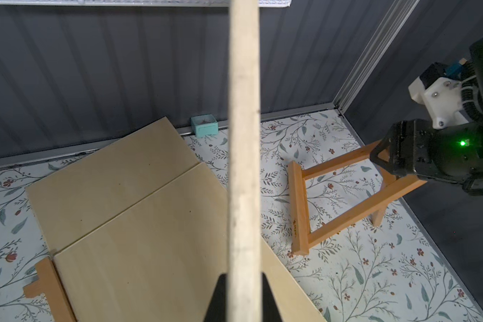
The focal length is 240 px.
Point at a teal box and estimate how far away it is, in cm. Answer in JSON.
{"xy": [203, 123], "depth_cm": 60.7}
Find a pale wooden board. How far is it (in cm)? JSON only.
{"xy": [85, 194], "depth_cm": 44.9}
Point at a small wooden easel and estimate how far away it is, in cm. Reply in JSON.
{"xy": [395, 187], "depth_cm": 37.0}
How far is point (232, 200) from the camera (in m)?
0.06
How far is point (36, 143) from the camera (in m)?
0.53
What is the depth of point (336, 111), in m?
0.78
